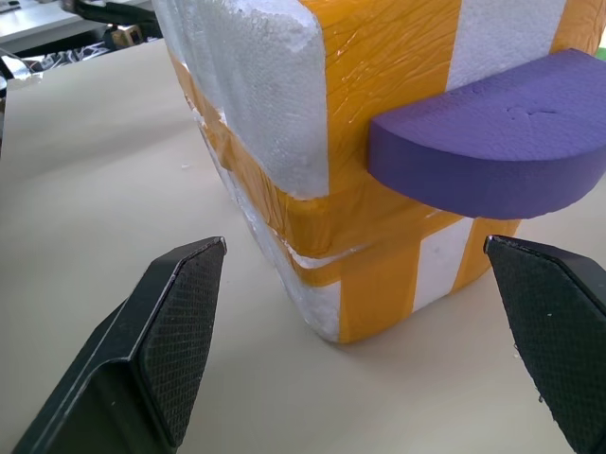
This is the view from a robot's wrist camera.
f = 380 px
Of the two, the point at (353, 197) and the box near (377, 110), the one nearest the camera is the box near (377, 110).
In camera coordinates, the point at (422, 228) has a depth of 19 cm.
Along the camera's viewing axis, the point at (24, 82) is 67 cm out.
